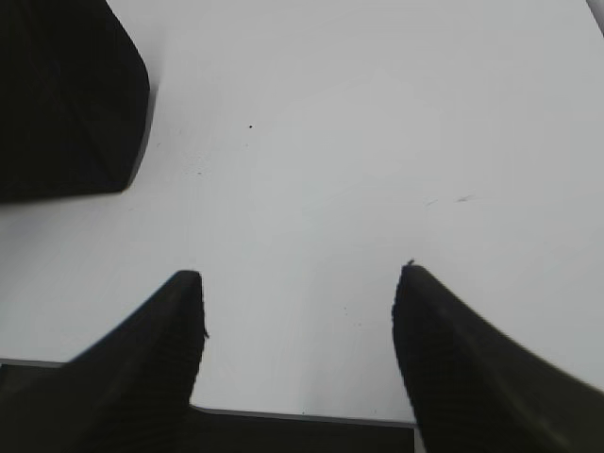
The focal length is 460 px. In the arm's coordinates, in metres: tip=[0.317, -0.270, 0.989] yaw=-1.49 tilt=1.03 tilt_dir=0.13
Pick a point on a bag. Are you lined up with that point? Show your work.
Bag: pixel (66, 105)
Spot straight below the gripper: (323, 439)
Offset right in the picture ≈ -0.182 m
Offset up in the picture ≈ 0.219 m
Picture right, in the arm's axes = (cos(yaw), sin(yaw)) = (cos(-1.49), sin(-1.49)) = (0.081, -0.997)
Picture up, in the arm's axes = (-sin(yaw), cos(yaw)) = (0.997, 0.081)
Move = offset right × picture right + offset up × picture up = -0.182 × (0.081, -0.997) + 0.219 × (0.997, 0.081) = (0.204, 0.199) m
Goal = tip + move = (0.317, -0.270) + (0.204, 0.199) = (0.521, -0.071) m
Length of the move = √(0.204² + 0.199²) = 0.285 m
Lined up (within 0.02 m)? 0.285 ≥ 0.02, so no
